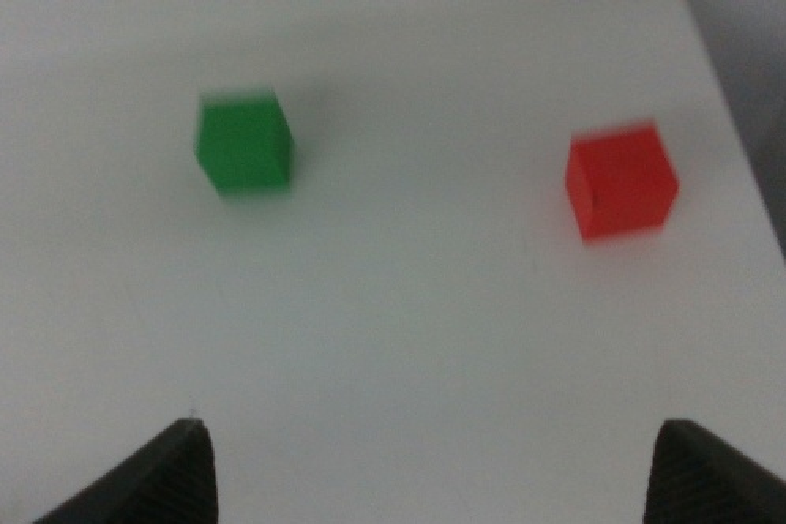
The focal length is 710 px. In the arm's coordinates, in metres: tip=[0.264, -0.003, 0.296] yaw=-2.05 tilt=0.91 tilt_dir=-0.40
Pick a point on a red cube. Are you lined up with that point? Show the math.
Red cube: at (621, 180)
Spot straight below the gripper: below the picture
Gap right in the picture ≈ 0.108 m
Gap up in the picture ≈ 0.246 m
Picture right, in the arm's axes = (cos(yaw), sin(yaw)) = (cos(-2.05), sin(-2.05)) = (-0.461, -0.887)
Picture up, in the arm's axes = (-sin(yaw), cos(yaw)) = (0.887, -0.461)
Move = gap right × picture right + gap up × picture up = 0.108 × (-0.461, -0.887) + 0.246 × (0.887, -0.461) = (0.168, -0.209) m
Target = tip + move = (0.264, -0.003) + (0.168, -0.209) = (0.432, -0.212) m
Distance to move = √(0.168² + (-0.209)²) = 0.268 m
Lined up (within 0.02 m)? 0.268 ≥ 0.02, so no
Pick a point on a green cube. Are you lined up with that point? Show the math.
Green cube: at (245, 142)
Spot straight below the gripper: below the picture
Gap right in the picture ≈ -0.130 m
Gap up in the picture ≈ 0.303 m
Picture right, in the arm's axes = (cos(yaw), sin(yaw)) = (cos(-2.05), sin(-2.05)) = (-0.461, -0.887)
Picture up, in the arm's axes = (-sin(yaw), cos(yaw)) = (0.887, -0.461)
Move = gap right × picture right + gap up × picture up = -0.130 × (-0.461, -0.887) + 0.303 × (0.887, -0.461) = (0.329, -0.024) m
Target = tip + move = (0.264, -0.003) + (0.329, -0.024) = (0.593, -0.027) m
Distance to move = √(0.329² + (-0.024)²) = 0.330 m
Lined up (within 0.02 m)? 0.330 ≥ 0.02, so no
